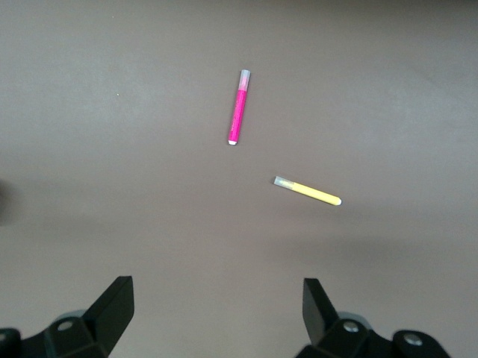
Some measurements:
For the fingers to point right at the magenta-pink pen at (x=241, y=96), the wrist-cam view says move up.
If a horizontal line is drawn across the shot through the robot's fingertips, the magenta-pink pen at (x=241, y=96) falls above it.
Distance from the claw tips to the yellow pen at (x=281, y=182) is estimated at 394 millimeters.
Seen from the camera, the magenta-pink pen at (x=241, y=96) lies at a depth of 518 millimeters.
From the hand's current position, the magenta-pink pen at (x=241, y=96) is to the right.
